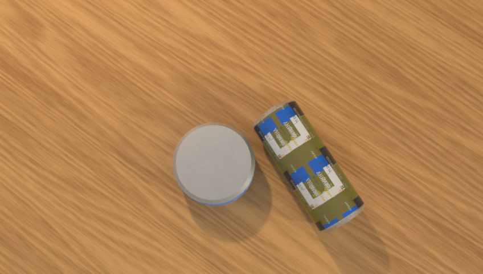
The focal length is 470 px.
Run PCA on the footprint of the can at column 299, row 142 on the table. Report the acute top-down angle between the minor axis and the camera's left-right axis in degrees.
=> Roughly 31 degrees.
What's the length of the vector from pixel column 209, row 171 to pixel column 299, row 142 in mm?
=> Roughly 96 mm.
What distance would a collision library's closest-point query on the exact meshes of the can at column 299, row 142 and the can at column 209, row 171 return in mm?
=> Roughly 12 mm.
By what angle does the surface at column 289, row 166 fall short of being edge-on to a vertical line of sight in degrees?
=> Roughly 41 degrees.
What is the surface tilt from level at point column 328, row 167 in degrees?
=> Roughly 27 degrees.
